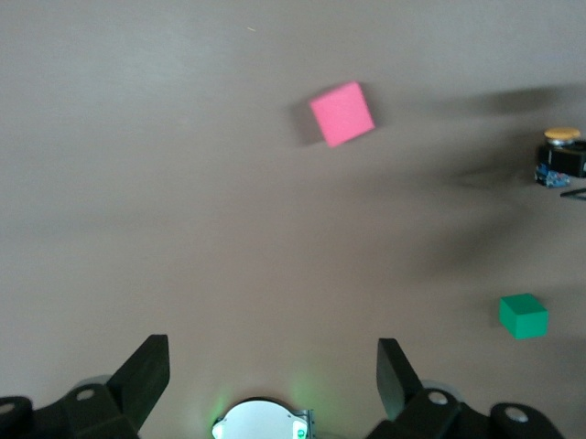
> Give your best guess for how wide the pink cube at (341, 110) is.
a. 99 millimetres
b. 61 millimetres
c. 161 millimetres
b
> which is nearer, the pink cube at (341, 110) or the green cube at (524, 315)
a. the pink cube
b. the green cube
a
